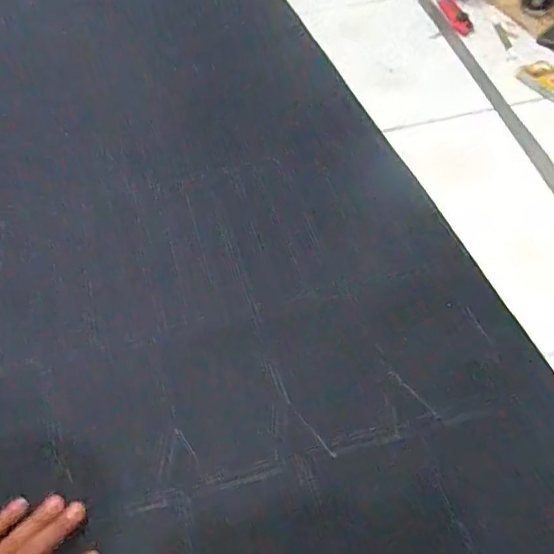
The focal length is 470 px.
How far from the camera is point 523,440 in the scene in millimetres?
458

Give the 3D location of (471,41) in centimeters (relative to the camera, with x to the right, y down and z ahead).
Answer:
(35.4, -43.7, 89.9)

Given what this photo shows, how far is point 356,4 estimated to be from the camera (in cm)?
102.9

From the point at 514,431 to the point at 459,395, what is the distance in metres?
0.05

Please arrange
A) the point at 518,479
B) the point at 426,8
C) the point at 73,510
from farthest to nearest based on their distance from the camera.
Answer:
the point at 426,8, the point at 518,479, the point at 73,510

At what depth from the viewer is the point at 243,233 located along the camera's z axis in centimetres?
49.9

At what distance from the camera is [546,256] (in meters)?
0.59

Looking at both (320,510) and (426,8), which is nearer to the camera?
(320,510)

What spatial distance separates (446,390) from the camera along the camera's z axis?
18.93 inches

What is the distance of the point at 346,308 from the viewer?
19.96 inches

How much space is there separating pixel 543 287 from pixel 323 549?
378 mm

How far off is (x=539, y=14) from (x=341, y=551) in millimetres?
1017

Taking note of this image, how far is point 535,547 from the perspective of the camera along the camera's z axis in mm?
411

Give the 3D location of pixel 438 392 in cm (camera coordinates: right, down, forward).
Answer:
(15.5, 11.3, 48.0)

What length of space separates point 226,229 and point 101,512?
30.1 cm

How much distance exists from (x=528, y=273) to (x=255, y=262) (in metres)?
0.32

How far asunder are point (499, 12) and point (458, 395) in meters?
0.85

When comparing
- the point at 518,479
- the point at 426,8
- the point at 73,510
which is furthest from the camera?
the point at 426,8

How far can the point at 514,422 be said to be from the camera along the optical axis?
1.525 ft

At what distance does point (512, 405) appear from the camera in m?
0.47

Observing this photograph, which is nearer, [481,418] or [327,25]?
[481,418]

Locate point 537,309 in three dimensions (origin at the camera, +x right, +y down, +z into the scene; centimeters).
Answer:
(28.8, 3.6, 55.6)

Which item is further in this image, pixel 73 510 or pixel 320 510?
pixel 320 510
